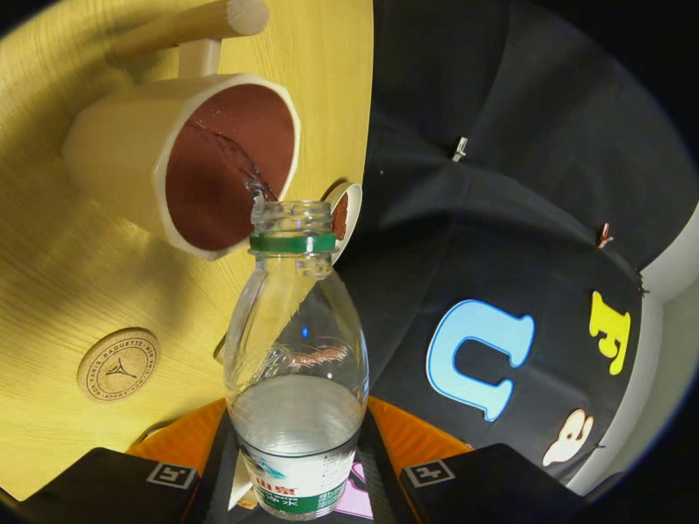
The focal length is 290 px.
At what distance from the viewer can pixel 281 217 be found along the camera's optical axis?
8.7 cm

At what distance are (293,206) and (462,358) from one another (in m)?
0.70

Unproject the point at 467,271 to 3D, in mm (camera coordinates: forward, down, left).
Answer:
(775, 25, -338)

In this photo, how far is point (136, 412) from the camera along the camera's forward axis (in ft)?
0.67

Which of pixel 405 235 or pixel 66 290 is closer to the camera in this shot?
pixel 66 290

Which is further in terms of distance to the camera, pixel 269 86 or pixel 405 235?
pixel 405 235

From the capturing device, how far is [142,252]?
17.8 cm

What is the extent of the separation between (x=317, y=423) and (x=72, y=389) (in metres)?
0.21

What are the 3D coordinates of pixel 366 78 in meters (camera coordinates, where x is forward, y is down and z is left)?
(0.465, -0.419, -0.054)

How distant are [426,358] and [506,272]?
0.40m

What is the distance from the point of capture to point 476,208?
2.975ft

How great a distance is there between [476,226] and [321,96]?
0.71 meters

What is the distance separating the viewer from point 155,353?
22.2 cm

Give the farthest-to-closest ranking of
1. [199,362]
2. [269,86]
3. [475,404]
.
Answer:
1. [475,404]
2. [199,362]
3. [269,86]

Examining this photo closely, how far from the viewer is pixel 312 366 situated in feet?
0.28

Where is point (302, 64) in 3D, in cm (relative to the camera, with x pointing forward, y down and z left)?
(24.6, -25.4, 3.9)

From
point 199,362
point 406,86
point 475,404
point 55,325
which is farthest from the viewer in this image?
point 406,86

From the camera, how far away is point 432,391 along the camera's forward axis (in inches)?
23.51

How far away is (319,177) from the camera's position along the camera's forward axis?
444 millimetres

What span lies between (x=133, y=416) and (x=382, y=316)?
0.58 m

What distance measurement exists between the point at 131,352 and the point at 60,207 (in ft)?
0.54

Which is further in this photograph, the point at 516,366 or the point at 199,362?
the point at 516,366

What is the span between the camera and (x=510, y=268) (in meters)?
0.79
